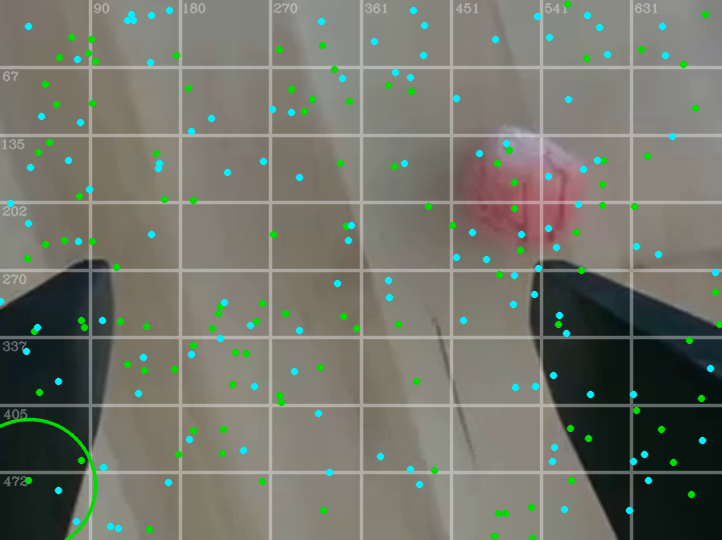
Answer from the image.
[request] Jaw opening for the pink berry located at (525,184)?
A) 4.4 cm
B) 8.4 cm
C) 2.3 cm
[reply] C)
